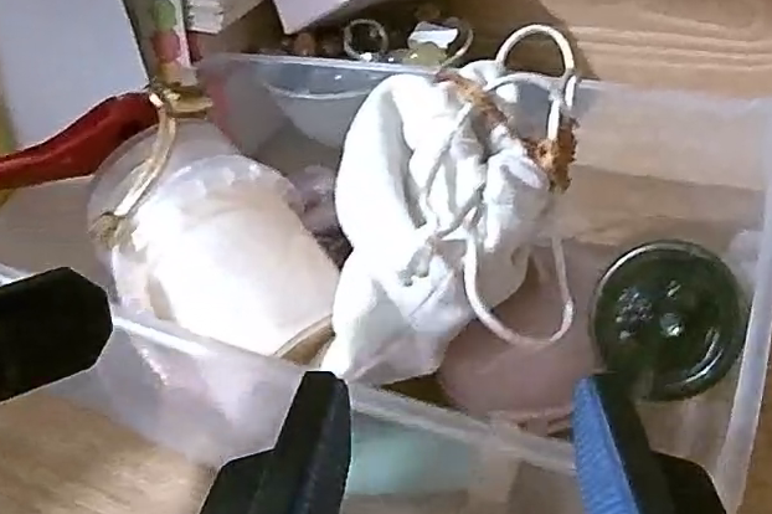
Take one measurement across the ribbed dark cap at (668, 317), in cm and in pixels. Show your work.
True size ≈ 4.1 cm
Edge pixels: (668, 241), (668, 402)
Size in the image = 402 - 241 = 161 px
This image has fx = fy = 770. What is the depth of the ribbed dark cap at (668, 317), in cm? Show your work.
Distance from the camera = focal length × true size / size in the image = 770 × 4.1 / 161 = 19.6 cm
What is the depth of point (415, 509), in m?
0.19
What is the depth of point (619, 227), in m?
0.31
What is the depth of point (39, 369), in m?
0.12
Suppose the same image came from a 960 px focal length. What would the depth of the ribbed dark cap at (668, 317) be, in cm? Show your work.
Distance from the camera = focal length × true size / size in the image = 960 × 4.1 / 161 = 24.4 cm
